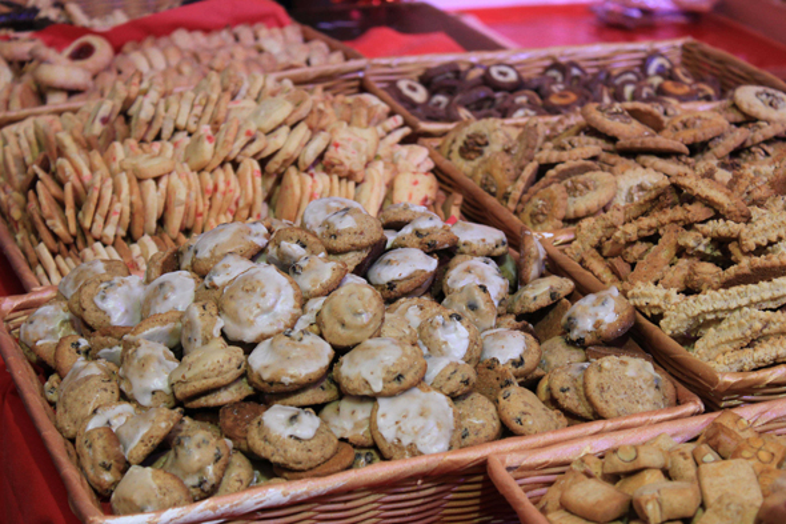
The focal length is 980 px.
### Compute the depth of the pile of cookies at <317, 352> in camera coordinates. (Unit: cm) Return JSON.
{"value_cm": 51.2}

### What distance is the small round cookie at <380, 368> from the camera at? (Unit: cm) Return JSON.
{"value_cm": 50.3}

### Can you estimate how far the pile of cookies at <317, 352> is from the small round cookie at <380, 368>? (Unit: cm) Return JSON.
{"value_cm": 3.5}

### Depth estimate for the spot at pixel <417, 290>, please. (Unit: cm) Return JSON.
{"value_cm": 60.6}

